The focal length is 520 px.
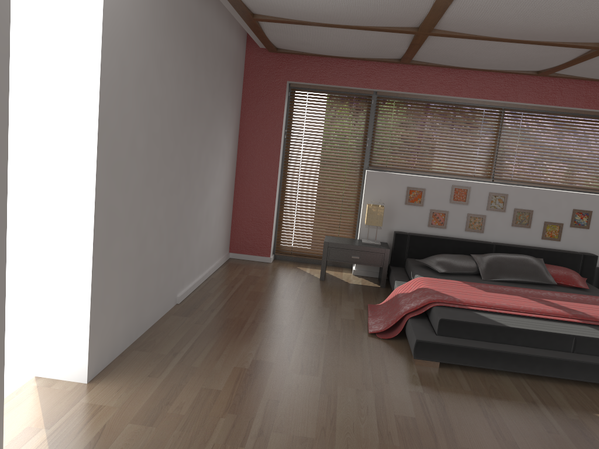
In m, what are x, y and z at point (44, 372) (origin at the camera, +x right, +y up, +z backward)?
(-1.40, -0.81, -2.85)

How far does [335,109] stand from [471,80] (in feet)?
4.97

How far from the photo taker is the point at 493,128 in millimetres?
5929

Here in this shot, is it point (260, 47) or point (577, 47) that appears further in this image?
point (260, 47)

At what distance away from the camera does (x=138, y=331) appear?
353cm

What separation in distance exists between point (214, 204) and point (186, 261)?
3.02ft

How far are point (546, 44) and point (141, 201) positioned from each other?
10.6 ft

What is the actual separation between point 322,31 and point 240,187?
227cm

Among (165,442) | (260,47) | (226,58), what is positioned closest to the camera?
(165,442)

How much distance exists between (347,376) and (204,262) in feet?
7.43

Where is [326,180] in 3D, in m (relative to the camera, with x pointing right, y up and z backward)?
(0.32, 0.52, -6.14)

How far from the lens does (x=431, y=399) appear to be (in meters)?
3.07

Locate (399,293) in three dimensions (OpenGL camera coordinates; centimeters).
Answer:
(88, -61, -457)

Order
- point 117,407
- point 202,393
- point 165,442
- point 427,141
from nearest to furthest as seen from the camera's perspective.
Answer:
point 165,442 → point 117,407 → point 202,393 → point 427,141

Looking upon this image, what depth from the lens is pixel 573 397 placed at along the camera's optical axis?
330cm

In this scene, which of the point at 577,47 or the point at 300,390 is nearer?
the point at 300,390

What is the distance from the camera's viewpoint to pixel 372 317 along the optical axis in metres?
4.37

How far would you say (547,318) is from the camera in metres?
3.88

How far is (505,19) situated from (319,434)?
2756mm

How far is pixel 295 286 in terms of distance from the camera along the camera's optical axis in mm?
5212

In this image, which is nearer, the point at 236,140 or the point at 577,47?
the point at 577,47

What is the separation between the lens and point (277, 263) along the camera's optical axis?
20.1 ft

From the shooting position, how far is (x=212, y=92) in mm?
4654
